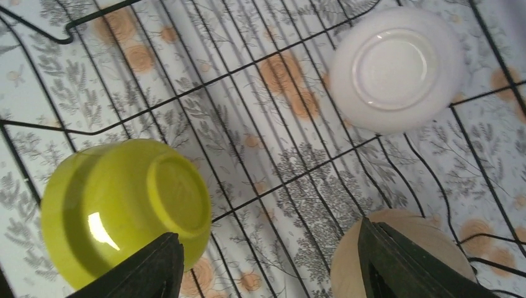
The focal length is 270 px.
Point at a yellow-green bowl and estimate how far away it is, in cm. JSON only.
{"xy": [126, 194], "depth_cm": 14.4}
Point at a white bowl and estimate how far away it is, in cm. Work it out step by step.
Pixel: (399, 67)
Endpoints: (357, 24), (435, 115)
Span in pixels = √((435 − 357)² + (115 − 24)²) = 120 px
Physical span ≈ 9.4 cm
Distance = focal length × physical span / span in pixels = 270 × 9.4 / 120 = 21.1 cm
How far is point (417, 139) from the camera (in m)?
0.29
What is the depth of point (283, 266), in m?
0.27
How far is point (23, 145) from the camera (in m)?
0.25
